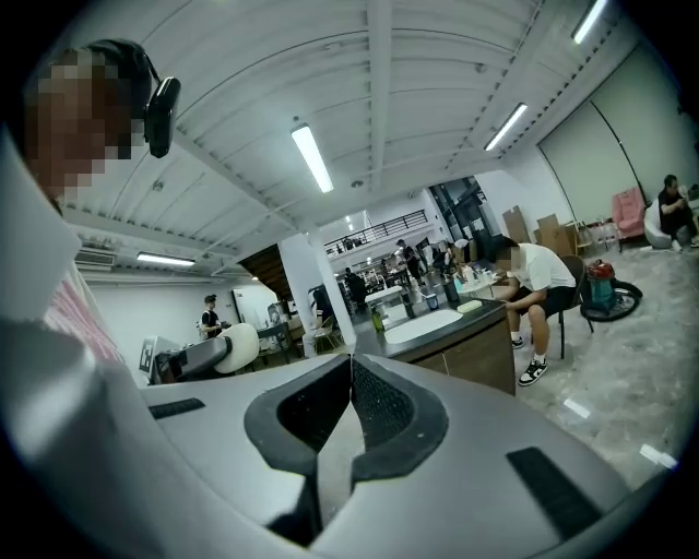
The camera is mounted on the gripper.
pixel <368, 187> ↔ the cabinet located at <464, 351> distance	11.1 feet
depth offset pixel <391, 146> relative to pixel <435, 368>	5.0 feet
lens-to-cabinet located at <464, 351> distance	2.1 feet
range to pixel <306, 268>	11.9 feet
lens-to-pixel <388, 294> distance	10.0 feet
camera-to-pixel <274, 232> distance	11.4 feet
pixel <256, 169> depth (from camera)	5.9 feet
pixel <368, 187> observed depth	10.6 feet
